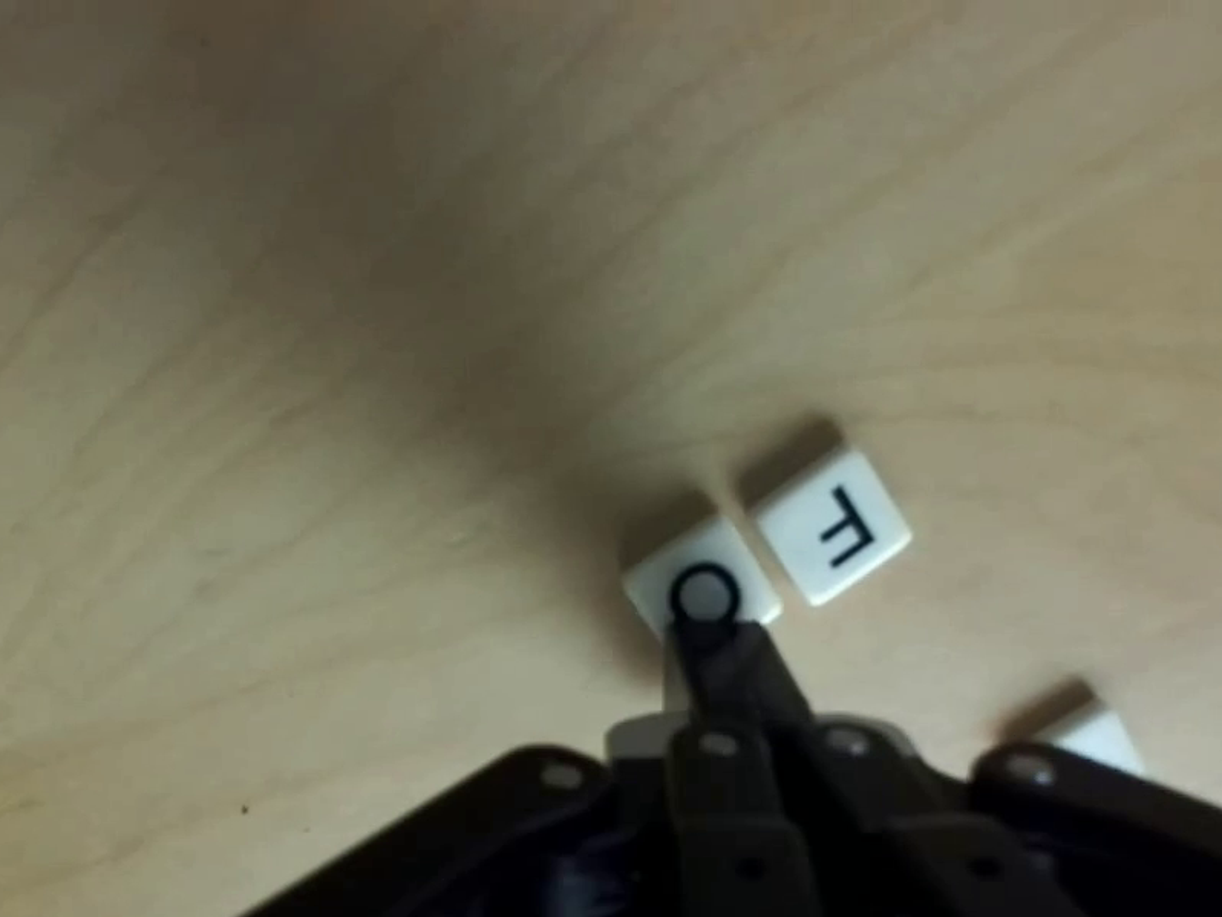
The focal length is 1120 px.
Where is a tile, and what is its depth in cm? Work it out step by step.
Location: (830, 518)
Opposite edges: (779, 561), (885, 491)
Size in pixels = sqrt((885 - 779)**2 + (561 - 491)**2) = 127 px
True size ~ 1.9 cm
Distance = focal length * true size / size in pixels = 1120 * 1.9 / 127 = 16.8 cm
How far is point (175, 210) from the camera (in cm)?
14.5
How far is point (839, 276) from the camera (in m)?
0.160
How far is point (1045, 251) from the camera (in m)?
0.163
